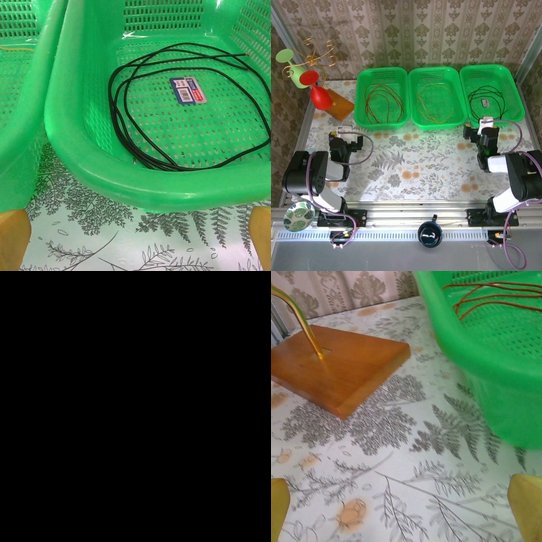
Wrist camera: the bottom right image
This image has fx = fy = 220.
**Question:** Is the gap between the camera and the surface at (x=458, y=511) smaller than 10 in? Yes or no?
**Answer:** Yes

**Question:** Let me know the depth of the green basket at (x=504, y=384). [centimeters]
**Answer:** About 8.9 cm

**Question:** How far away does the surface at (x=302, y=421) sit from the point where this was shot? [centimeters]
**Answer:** About 22.8 cm

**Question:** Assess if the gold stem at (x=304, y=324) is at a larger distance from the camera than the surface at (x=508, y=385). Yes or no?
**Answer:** Yes

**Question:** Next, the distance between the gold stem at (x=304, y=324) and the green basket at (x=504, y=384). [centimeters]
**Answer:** About 25.1 cm

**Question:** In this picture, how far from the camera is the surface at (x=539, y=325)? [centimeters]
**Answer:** About 26.5 cm

